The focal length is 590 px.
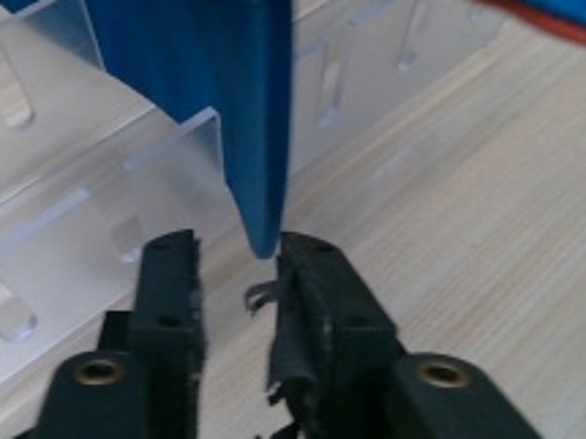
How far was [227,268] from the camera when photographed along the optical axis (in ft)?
0.662

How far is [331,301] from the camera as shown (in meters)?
0.088

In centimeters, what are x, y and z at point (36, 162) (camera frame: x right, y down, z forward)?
(-9.4, -2.1, 20.6)

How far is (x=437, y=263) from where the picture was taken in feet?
0.695

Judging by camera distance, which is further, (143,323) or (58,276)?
(58,276)

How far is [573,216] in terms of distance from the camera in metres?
0.229

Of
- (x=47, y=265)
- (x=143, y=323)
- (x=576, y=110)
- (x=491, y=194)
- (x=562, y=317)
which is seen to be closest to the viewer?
(x=143, y=323)

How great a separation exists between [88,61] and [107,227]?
7.4cm

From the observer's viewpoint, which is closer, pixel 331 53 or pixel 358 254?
pixel 331 53

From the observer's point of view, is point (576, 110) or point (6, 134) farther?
point (576, 110)

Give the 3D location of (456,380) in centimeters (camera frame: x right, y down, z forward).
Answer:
(1.9, 2.0, 7.5)

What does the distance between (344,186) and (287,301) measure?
4.97 inches

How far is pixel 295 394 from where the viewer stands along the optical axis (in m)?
0.088

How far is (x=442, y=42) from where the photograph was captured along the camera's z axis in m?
0.234

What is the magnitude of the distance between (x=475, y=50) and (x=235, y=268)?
0.144m

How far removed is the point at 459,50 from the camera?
25.3cm

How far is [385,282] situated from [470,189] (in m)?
0.052

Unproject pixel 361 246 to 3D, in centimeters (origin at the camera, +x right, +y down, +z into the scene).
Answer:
(2.3, 1.0, 21.2)

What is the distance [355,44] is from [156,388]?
135 mm

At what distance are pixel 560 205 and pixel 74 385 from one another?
0.204 m

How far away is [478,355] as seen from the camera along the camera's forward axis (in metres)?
0.195

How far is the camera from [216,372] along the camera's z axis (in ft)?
0.597

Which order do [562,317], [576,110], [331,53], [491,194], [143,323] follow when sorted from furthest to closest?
[576,110]
[491,194]
[562,317]
[331,53]
[143,323]
